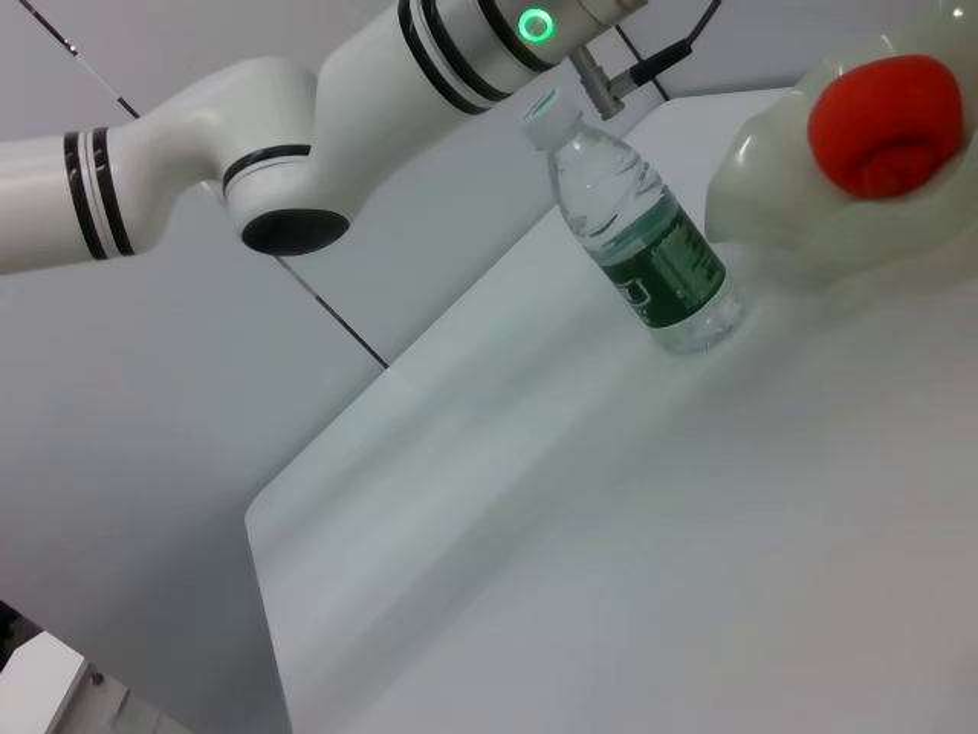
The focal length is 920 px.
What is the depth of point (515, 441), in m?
0.651
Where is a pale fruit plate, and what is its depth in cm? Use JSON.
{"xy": [764, 201], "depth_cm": 59.7}
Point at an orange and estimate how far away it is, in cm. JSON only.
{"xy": [887, 124], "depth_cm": 53.3}
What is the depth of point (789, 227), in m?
0.585
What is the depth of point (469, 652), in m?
0.510
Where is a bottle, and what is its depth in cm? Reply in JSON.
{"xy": [650, 246], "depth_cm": 53.5}
